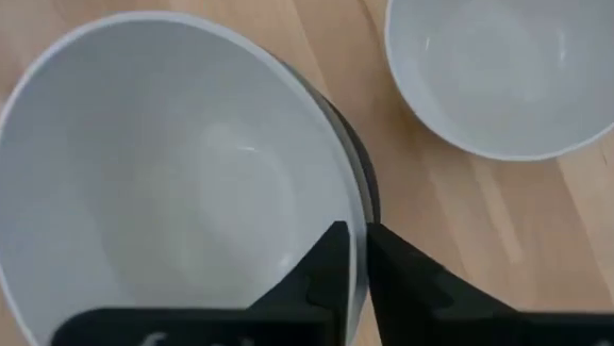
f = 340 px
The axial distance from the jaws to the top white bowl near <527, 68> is 16.6 cm.
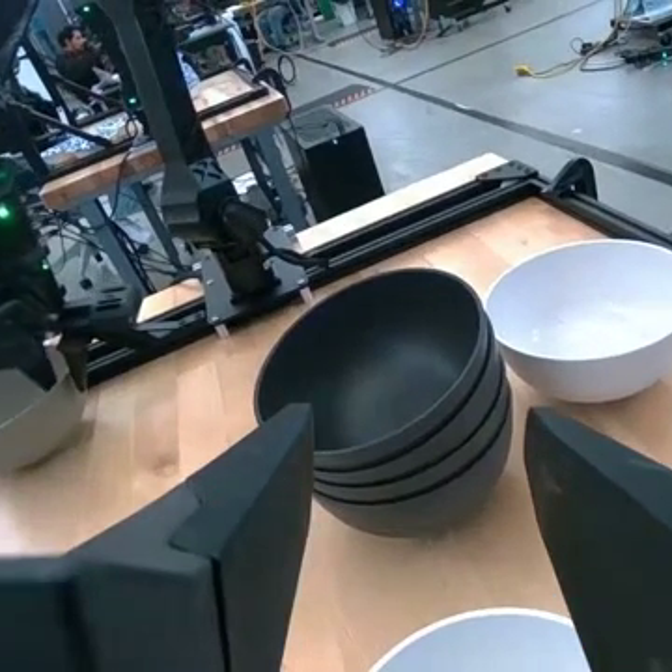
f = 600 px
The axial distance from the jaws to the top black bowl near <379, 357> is 30.3 cm.
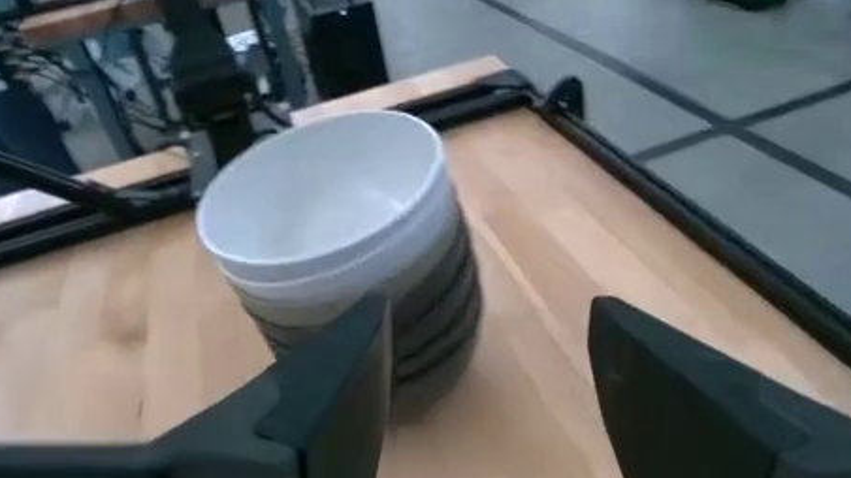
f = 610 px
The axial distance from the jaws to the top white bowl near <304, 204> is 29.6 cm.
